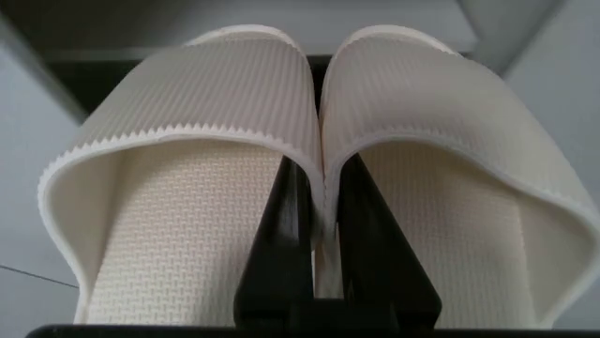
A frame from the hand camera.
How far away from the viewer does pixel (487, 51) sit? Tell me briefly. Maybe 0.260 m.
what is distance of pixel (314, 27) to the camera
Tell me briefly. Maybe 0.253 m.
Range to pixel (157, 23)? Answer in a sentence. The camera is 0.252 m from pixel (157, 23).
